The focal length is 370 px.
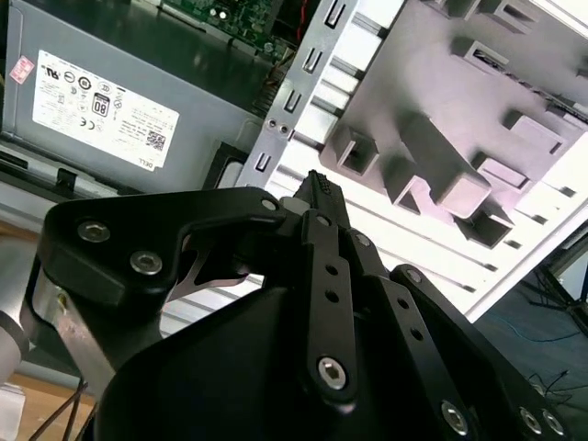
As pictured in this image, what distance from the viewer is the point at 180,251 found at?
0.277 feet

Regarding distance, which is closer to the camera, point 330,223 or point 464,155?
point 330,223

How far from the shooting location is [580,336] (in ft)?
5.549

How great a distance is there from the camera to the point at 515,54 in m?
0.317

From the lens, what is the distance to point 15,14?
0.181m

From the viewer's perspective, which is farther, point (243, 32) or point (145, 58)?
point (243, 32)

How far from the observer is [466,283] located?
46.5cm

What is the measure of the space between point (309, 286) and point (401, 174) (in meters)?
0.303

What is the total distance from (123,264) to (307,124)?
312mm

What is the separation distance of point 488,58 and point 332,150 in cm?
15.6

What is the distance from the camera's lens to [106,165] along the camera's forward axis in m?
0.223

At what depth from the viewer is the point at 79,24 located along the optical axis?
18.9 centimetres

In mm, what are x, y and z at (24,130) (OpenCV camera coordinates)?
(-159, -51, 213)

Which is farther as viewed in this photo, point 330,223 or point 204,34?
point 204,34

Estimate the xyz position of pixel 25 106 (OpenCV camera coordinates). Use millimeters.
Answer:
(-153, -64, 206)

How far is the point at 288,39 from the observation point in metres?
0.185

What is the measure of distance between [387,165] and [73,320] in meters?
0.343

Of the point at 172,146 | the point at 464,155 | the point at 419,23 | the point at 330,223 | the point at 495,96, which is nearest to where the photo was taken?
the point at 330,223

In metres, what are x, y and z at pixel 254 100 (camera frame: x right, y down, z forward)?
(-0.023, -0.071, 0.222)

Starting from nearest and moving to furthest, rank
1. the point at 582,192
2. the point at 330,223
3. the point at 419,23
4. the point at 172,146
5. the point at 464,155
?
1. the point at 330,223
2. the point at 172,146
3. the point at 419,23
4. the point at 464,155
5. the point at 582,192

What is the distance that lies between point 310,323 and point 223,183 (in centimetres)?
15.3

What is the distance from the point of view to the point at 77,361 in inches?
2.96

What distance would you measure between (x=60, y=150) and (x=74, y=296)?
18.3cm
